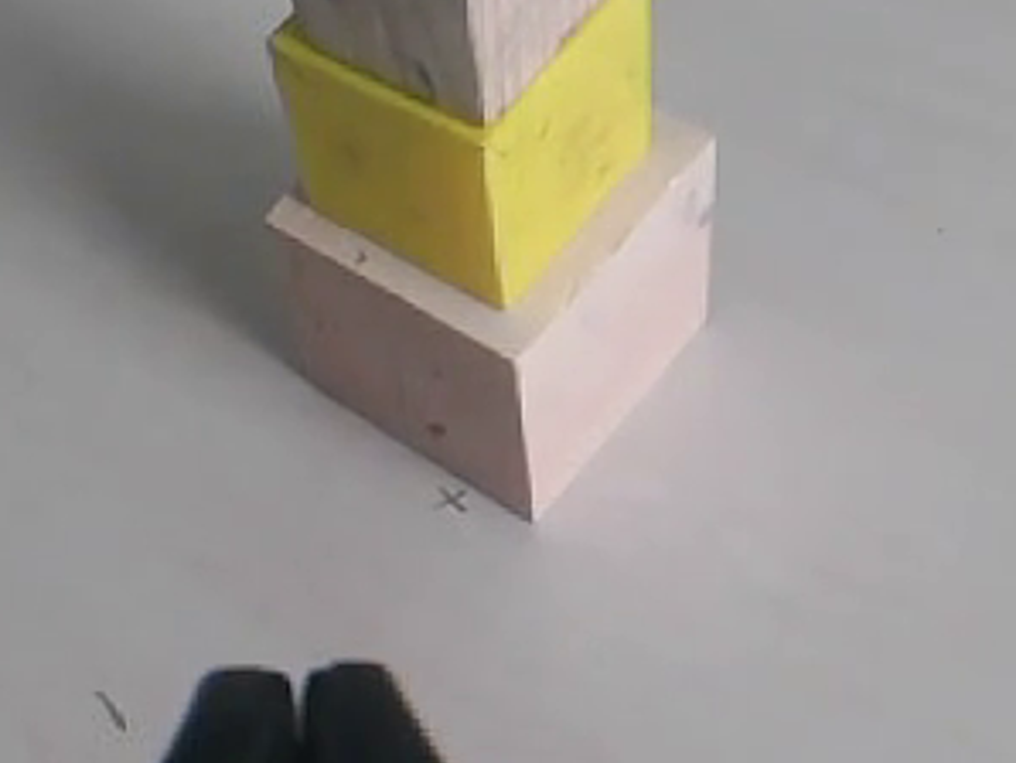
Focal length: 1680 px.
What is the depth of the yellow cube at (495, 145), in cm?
39.3
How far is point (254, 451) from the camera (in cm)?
48.1
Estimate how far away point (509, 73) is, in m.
0.340
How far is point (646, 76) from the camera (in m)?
0.381
